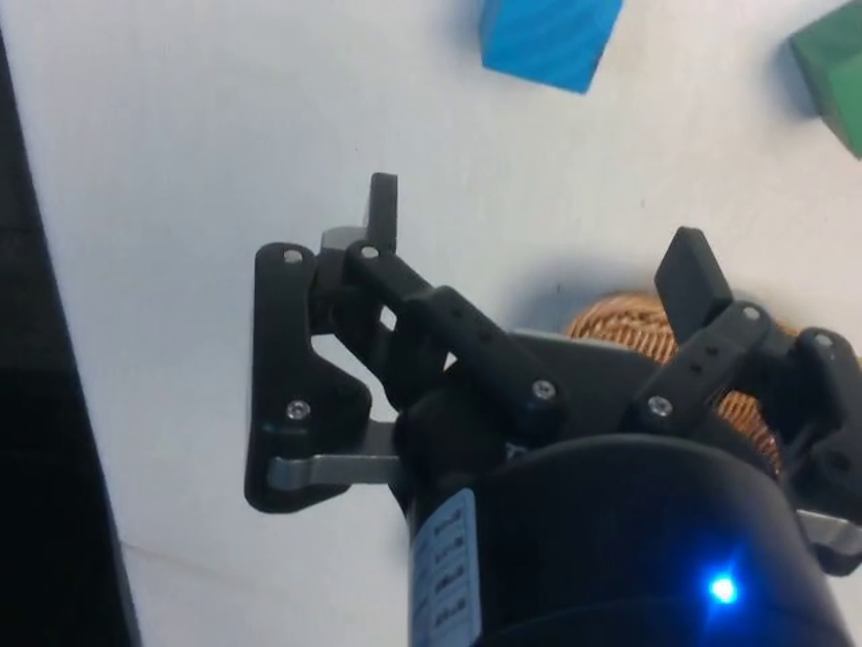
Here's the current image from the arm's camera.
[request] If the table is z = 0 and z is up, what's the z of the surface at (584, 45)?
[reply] ~5 cm
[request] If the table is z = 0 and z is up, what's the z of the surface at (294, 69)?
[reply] ~0 cm
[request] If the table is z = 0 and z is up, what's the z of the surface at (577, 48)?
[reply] ~5 cm
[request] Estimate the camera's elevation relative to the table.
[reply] ~40 cm
